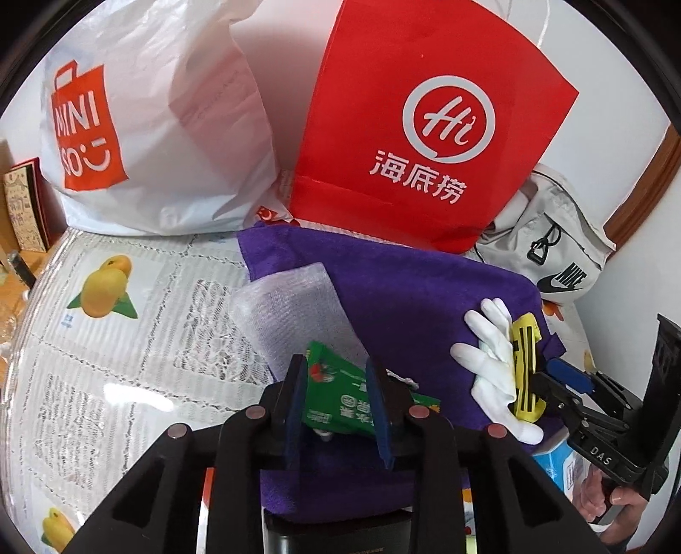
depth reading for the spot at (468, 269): 10 inches
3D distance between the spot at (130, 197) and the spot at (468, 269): 13 inches
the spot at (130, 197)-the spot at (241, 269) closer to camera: the spot at (130, 197)
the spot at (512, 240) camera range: 11 inches
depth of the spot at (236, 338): 7 inches
